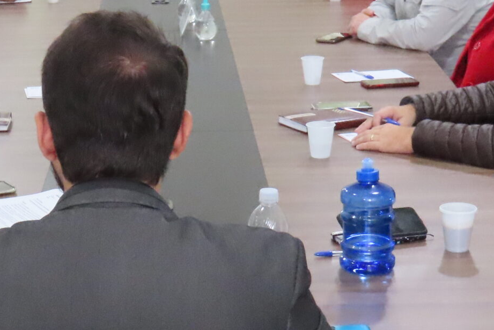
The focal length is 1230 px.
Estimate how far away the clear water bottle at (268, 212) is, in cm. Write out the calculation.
Edges: (268, 186), (268, 229)
Real size across the view ≈ 7.3 cm
Size in pixels = 229 - 186 = 43 px
Distance = focal length · real size / size in pixels = 1230 · 7.3 / 43 = 208.8 cm
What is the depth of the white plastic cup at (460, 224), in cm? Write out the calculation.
Edges: (458, 202), (458, 253)
Real size across the view ≈ 8.5 cm
Size in pixels = 253 - 202 = 51 px
Distance = focal length · real size / size in pixels = 1230 · 8.5 / 51 = 205.0 cm
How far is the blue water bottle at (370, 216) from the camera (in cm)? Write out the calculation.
Edges: (367, 157), (366, 275)
Real size across the view ≈ 20.2 cm
Size in pixels = √((367 - 366)² + (275 - 157)²) = 118 px
Distance = focal length · real size / size in pixels = 1230 · 20.2 / 118 = 210.6 cm
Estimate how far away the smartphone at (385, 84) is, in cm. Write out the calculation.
Edges: (360, 84), (418, 81)
Real size across the view ≈ 16.1 cm
Size in pixels = √((418 - 360)² + (84 - 81)²) = 58 px
Distance = focal length · real size / size in pixels = 1230 · 16.1 / 58 = 341.4 cm
